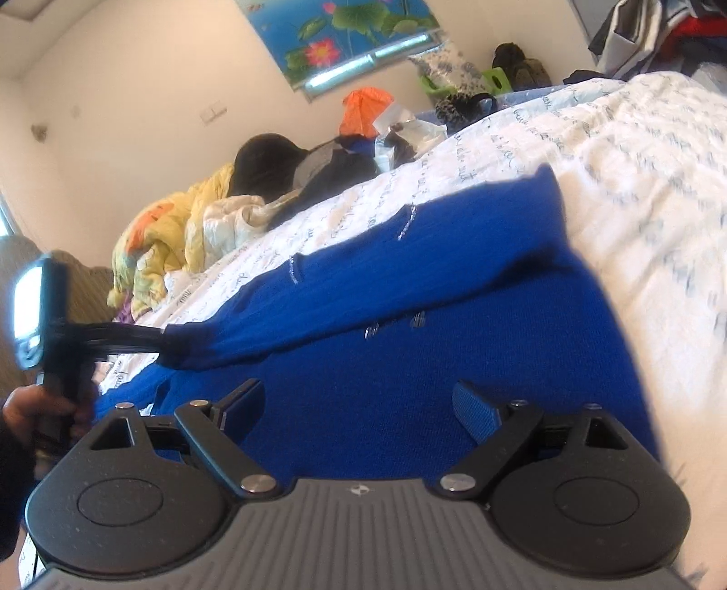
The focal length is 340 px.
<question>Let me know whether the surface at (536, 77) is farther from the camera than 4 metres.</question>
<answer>no</answer>
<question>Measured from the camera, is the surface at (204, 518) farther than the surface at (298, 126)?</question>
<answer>no</answer>
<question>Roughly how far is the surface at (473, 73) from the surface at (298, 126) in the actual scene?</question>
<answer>1.28 metres</answer>
